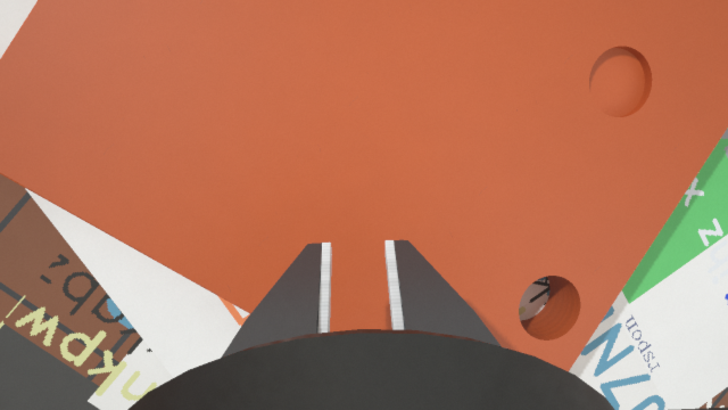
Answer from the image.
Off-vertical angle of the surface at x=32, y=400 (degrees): 90°
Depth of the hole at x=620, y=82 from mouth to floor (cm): 0.3 cm
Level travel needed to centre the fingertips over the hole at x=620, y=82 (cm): 10.3 cm
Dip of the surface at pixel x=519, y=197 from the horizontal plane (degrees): 0°
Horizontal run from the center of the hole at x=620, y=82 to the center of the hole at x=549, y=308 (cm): 7.8 cm
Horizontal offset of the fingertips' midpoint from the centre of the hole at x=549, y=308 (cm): 7.7 cm
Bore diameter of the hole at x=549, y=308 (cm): 2.3 cm
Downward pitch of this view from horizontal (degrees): 78°
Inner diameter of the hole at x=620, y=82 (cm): 2.3 cm
